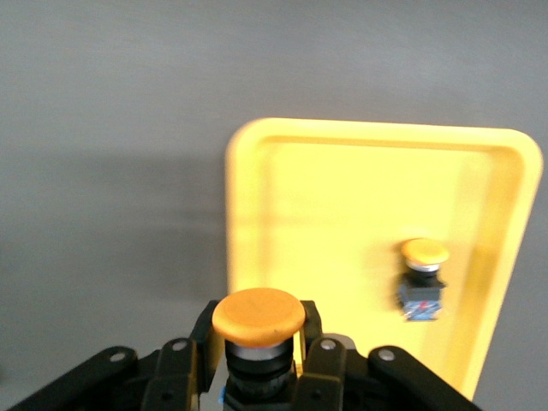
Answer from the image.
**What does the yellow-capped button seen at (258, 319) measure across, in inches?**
The yellow-capped button seen at (258, 319): about 1.5 in.

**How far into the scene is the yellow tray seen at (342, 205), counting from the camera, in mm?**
Roughly 324 mm from the viewpoint.

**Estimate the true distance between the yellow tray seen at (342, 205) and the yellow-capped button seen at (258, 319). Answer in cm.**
I'd say 21.1 cm.

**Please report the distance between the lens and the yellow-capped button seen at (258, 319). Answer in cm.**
Looks like 13.2 cm.

